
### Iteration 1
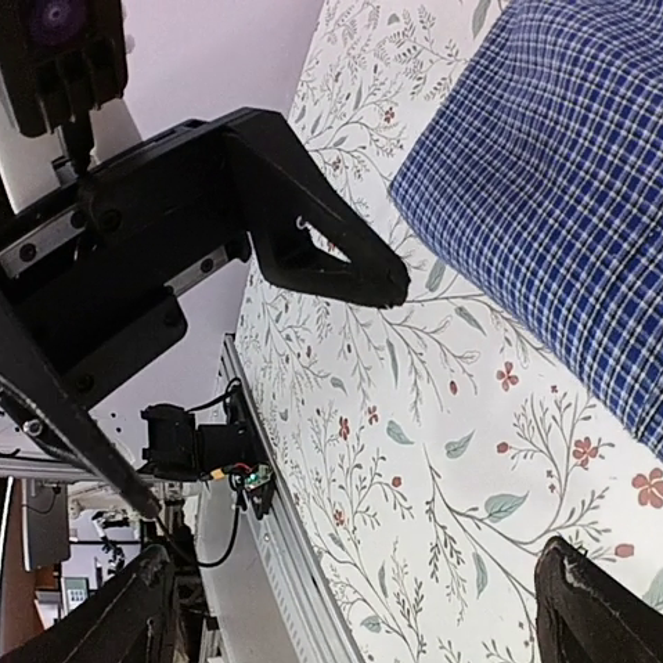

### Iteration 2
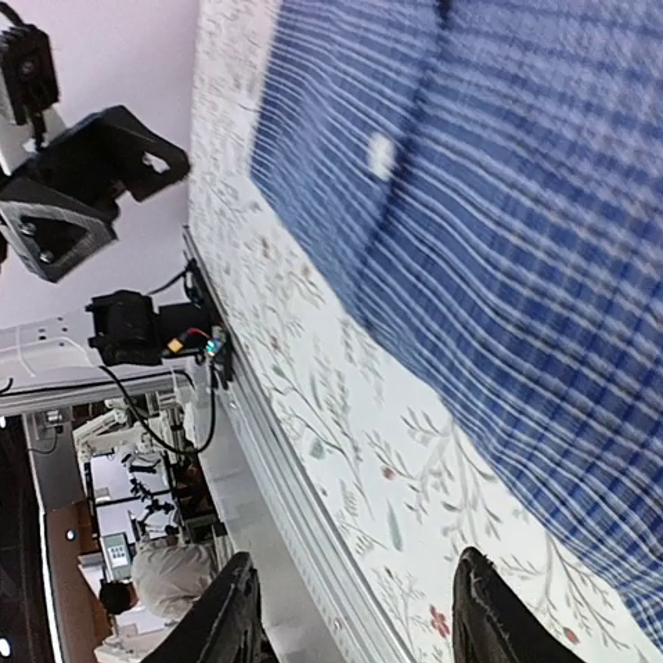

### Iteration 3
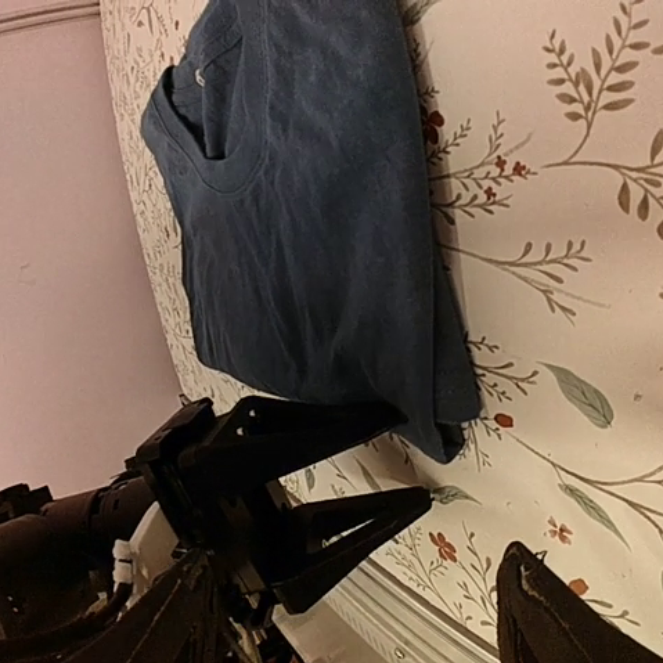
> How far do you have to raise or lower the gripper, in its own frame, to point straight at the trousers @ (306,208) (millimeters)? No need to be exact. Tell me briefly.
Target offset 54 mm up.
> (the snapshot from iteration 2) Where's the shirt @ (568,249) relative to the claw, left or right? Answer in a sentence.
Pretty sure it's right.
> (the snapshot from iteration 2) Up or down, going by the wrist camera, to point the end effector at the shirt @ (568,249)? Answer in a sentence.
Move up in the image.
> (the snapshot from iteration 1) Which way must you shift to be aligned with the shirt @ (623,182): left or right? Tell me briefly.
Right, as far as I can tell.
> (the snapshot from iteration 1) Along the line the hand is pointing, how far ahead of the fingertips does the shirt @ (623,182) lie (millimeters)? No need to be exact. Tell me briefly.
59 mm along the approach axis.
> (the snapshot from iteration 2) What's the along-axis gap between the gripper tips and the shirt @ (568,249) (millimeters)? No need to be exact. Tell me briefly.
26 mm more.
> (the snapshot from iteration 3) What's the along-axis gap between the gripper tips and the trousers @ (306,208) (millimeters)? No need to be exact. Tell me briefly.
About 120 mm along the axis.
